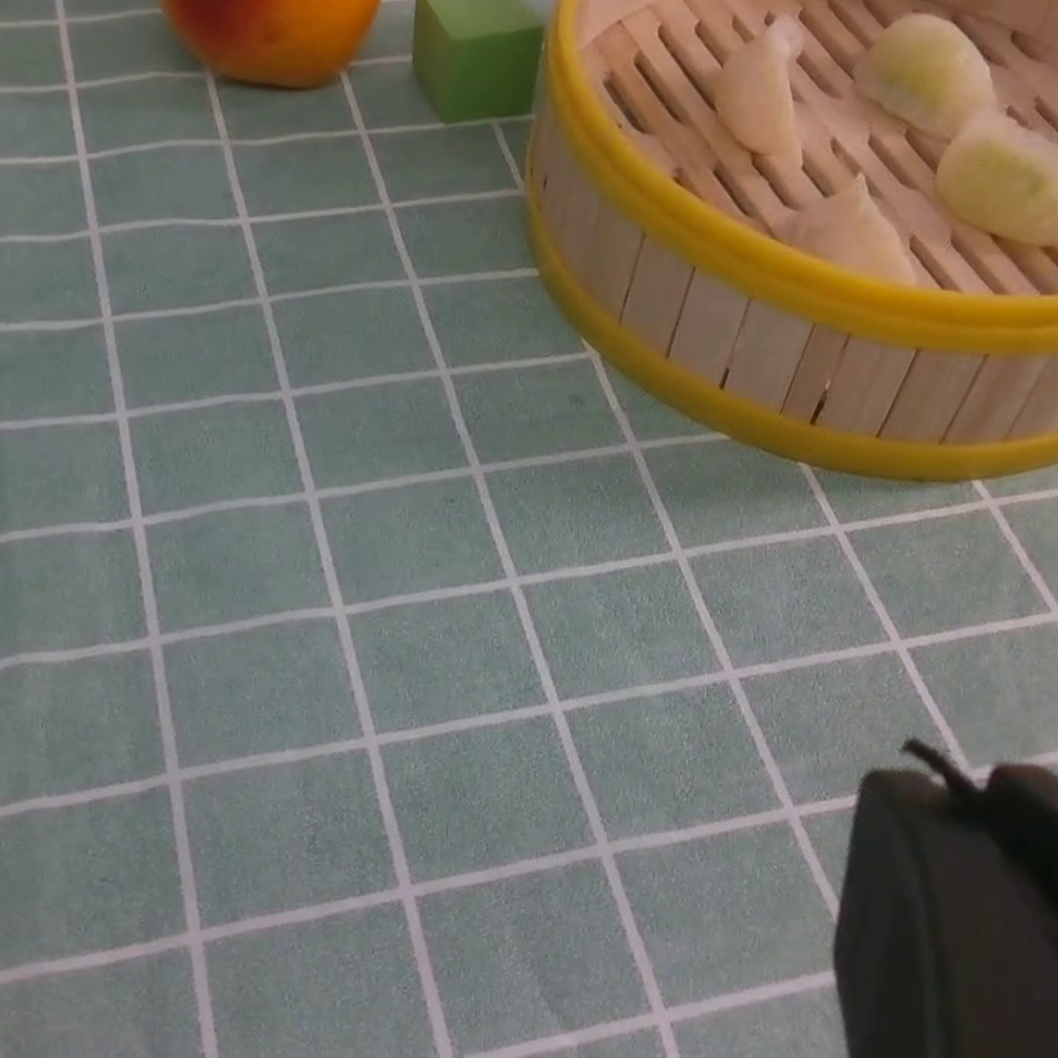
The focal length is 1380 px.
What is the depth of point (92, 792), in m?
0.328
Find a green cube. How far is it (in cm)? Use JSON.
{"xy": [482, 31], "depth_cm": 47.3}
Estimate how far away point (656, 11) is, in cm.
49.5
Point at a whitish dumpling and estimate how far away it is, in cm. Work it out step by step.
Location: (924, 77)
Edges: (880, 35), (973, 113)
Span in pixels = √((973 - 880)² + (113 - 35)²) = 121 px
Physical span ≈ 4.2 cm
Distance from the camera = focal length × physical span / span in pixels = 1380 × 4.2 / 121 = 47.9 cm
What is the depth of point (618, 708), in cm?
35.1
